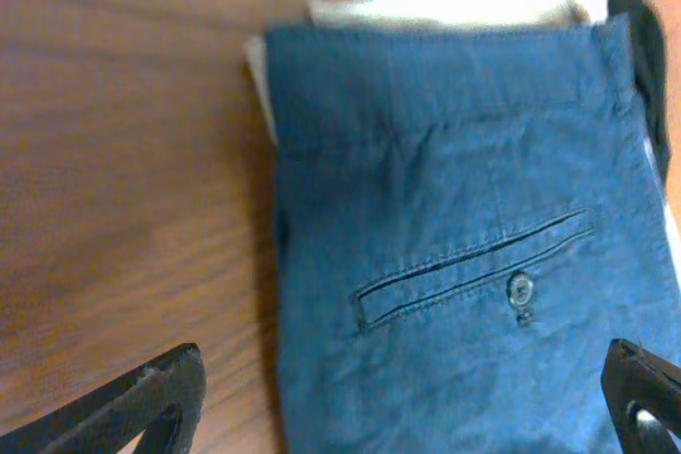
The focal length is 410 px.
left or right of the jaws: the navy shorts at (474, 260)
It's right for the navy shorts.
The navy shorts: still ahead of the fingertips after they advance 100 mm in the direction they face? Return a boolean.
False
